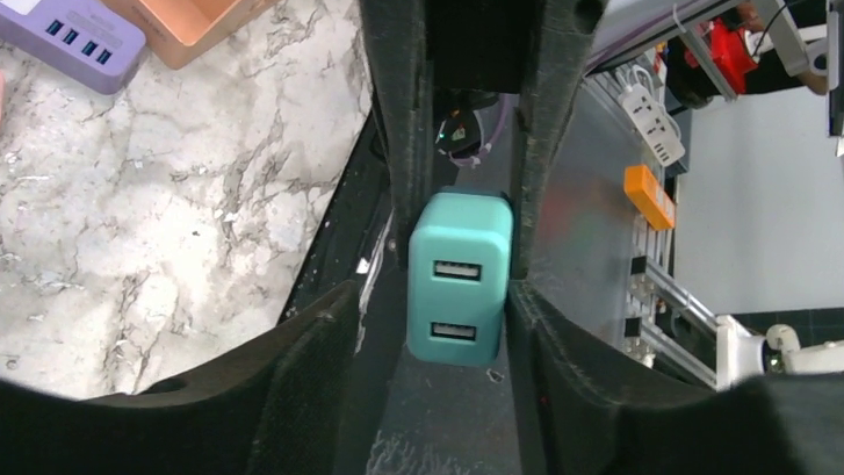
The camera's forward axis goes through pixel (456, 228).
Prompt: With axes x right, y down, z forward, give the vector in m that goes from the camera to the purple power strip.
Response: (-0.280, -0.146, 0.341)

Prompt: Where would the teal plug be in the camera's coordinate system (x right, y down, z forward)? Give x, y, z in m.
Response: (0.001, 0.013, 0.132)

